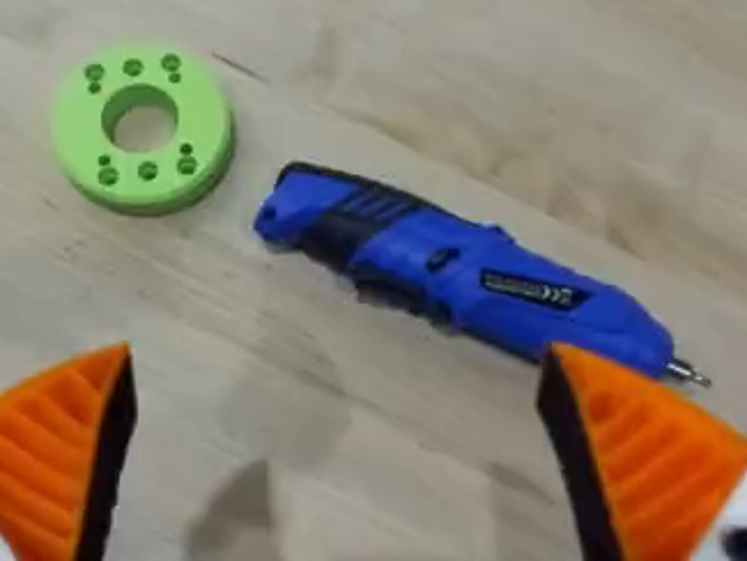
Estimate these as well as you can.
- How long is the screwdriver at pixel [460, 281], measured along its longest visible side?
A: 86 centimetres B: 20 centimetres C: 10 centimetres D: 42 centimetres
- B
- how wide the screwdriver at pixel [460, 281] is?
A: 11 centimetres B: 2 centimetres C: 5 centimetres
- C
